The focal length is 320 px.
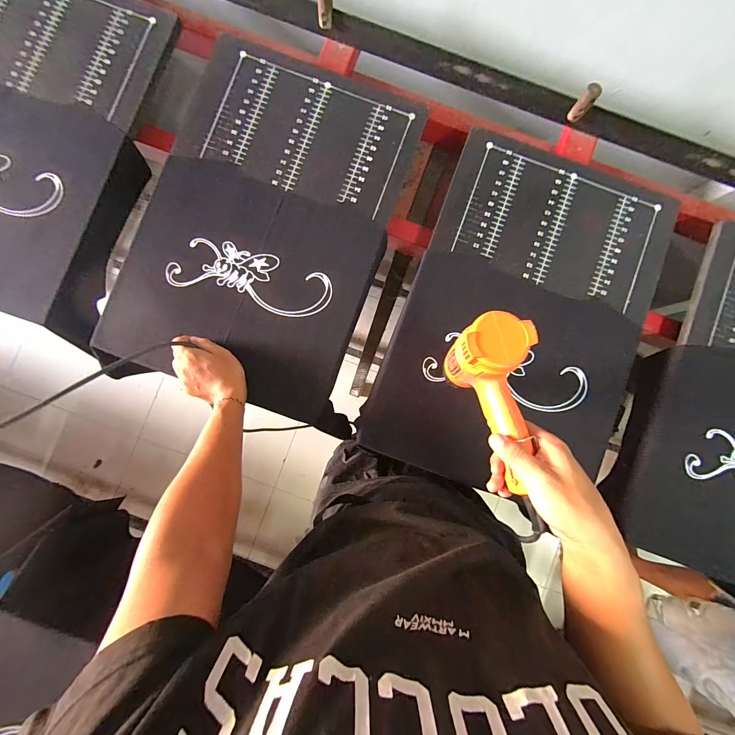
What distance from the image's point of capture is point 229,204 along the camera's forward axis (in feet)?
1.837

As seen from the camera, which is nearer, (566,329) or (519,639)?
(519,639)

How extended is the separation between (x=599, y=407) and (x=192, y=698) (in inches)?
25.42

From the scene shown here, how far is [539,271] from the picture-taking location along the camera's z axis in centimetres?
56.7

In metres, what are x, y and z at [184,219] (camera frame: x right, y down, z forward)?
(-0.317, -0.255, 0.554)

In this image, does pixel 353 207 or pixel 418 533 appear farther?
pixel 353 207

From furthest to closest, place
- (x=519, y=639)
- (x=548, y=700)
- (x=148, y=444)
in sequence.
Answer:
(x=148, y=444) > (x=519, y=639) > (x=548, y=700)

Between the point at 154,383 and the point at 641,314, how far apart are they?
5.522 feet

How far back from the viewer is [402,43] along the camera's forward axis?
57.3cm

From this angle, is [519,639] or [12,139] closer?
[519,639]

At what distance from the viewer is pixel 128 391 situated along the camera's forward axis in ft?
4.547

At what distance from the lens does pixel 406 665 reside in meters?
0.213

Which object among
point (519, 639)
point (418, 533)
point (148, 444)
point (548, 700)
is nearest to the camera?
point (548, 700)

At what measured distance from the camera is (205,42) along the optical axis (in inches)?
23.95

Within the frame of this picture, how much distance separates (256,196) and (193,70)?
0.289 meters

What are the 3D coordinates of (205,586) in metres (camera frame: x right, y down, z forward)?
(-0.142, 0.191, 0.281)

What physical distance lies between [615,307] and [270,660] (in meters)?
0.683

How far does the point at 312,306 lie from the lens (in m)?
0.549

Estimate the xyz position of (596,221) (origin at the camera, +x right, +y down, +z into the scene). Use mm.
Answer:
(404, -257, 566)

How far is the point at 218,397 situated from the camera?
490mm

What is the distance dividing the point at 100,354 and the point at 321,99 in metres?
0.591

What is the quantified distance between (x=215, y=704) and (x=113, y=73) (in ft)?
2.927

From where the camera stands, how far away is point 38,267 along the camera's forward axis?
54.7 centimetres
